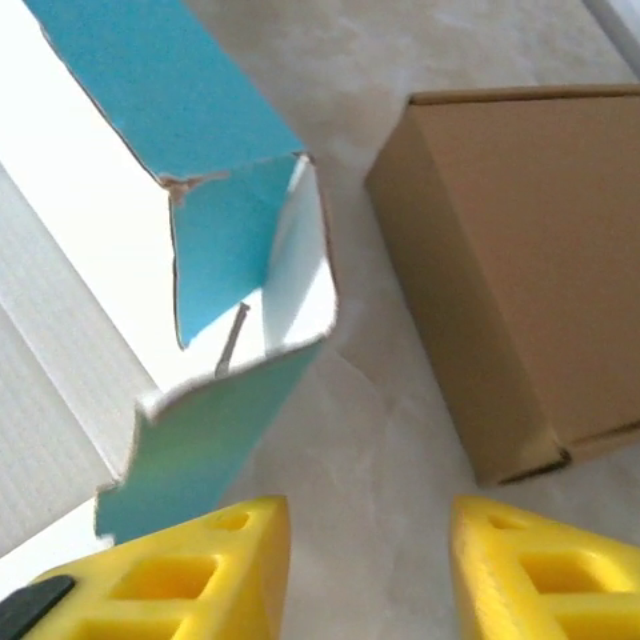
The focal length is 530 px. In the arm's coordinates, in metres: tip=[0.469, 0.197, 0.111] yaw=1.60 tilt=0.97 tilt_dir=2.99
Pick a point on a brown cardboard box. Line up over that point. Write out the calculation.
Brown cardboard box: at (598, 276)
Going straight down, the gripper lands at: (297, 562)
Gap right in the picture ≈ 0.098 m
Gap up in the picture ≈ 0.094 m
Picture right, in the arm's axes = (cos(yaw), sin(yaw)) = (cos(1.60), sin(1.60)) = (-0.029, 1.000)
Picture up, in the arm's axes = (-sin(yaw), cos(yaw)) = (-1.000, -0.029)
Move = gap right × picture right + gap up × picture up = 0.098 × (-0.029, 1.000) + 0.094 × (-1.000, -0.029) = (-0.097, 0.095) m
Target = tip + move = (0.469, 0.197) + (-0.097, 0.095) = (0.372, 0.292) m
Distance to move = √((-0.097)² + 0.095²) = 0.136 m
Already lined up (within 0.02 m)? 0.136 ≥ 0.02, so no
